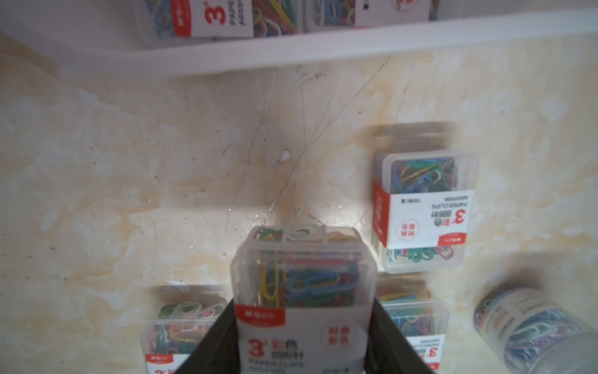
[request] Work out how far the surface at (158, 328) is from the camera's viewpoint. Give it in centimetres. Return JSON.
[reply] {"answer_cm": 13.9}
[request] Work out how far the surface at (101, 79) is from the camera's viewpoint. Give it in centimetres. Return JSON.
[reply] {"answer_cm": 11.4}
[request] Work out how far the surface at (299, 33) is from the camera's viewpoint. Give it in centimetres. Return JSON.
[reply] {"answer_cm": 9.3}
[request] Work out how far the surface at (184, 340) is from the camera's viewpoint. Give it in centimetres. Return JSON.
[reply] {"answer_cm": 13.8}
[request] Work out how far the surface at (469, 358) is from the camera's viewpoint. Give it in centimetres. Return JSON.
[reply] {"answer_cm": 18.6}
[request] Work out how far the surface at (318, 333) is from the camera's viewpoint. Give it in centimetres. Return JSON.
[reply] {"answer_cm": 7.0}
